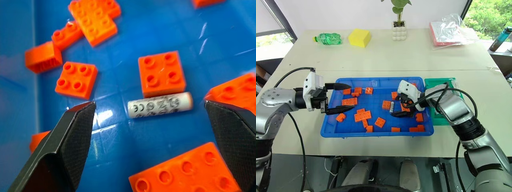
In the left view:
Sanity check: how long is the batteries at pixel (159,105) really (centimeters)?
5.0
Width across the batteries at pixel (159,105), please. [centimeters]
1.4
